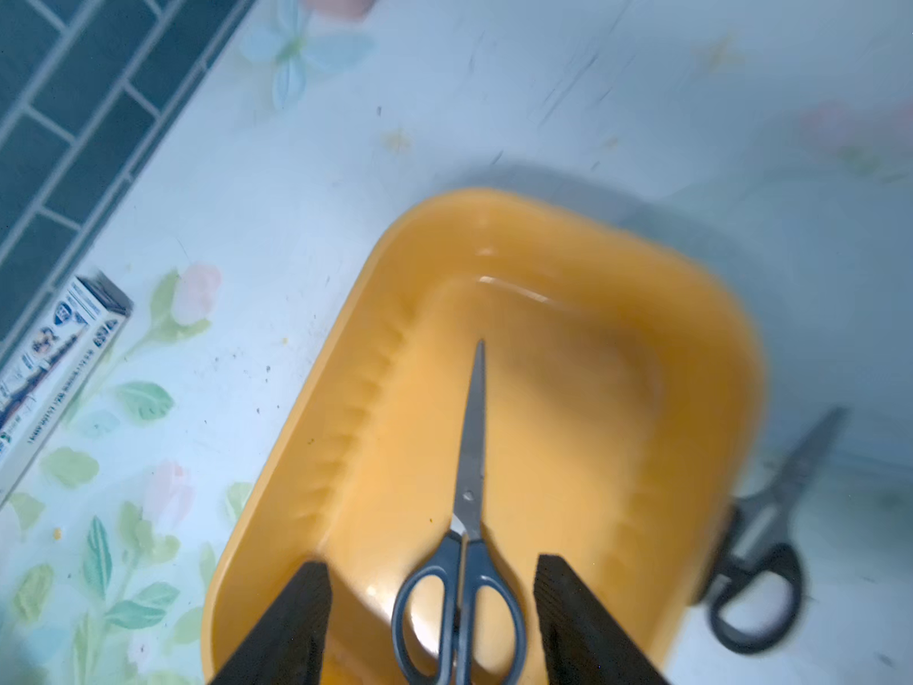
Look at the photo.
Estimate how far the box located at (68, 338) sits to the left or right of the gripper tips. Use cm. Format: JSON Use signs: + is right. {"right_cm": -25.1}
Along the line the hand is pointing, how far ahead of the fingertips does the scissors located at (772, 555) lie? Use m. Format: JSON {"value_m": 0.058}
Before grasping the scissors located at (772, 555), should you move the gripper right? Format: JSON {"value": true}
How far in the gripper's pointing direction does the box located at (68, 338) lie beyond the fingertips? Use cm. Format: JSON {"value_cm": 18.3}
